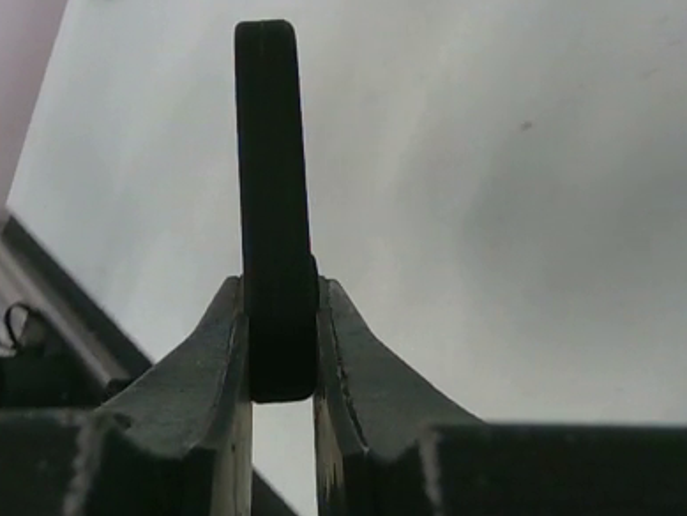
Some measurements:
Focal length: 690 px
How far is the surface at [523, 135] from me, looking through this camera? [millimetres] 336
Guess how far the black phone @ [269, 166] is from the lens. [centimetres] 12.2
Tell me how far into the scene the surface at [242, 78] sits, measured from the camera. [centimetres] 12.7
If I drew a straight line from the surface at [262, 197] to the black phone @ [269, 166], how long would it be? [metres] 0.006
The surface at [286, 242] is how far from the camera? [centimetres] 12.0
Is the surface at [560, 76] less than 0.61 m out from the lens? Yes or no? Yes
